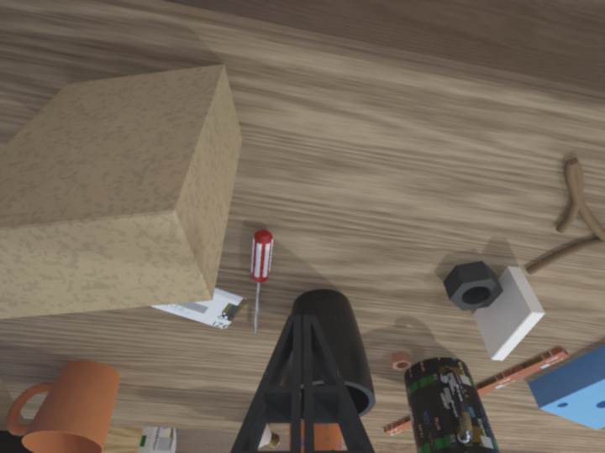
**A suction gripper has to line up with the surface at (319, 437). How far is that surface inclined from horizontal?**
90 degrees.

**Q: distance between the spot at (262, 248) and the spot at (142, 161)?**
161 mm.

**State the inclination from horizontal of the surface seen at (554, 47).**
0 degrees.

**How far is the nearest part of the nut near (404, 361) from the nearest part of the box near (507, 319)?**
86 mm.

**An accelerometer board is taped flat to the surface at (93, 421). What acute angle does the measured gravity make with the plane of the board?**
5 degrees.

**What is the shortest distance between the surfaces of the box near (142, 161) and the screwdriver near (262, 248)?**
77 mm.

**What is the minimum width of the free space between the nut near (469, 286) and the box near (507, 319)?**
6 mm.

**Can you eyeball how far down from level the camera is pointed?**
48 degrees.

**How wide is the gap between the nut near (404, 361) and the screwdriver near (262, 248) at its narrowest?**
153 mm.

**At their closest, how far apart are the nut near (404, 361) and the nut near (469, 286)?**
104 mm.

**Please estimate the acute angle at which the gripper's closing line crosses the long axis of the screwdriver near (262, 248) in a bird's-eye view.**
83 degrees.

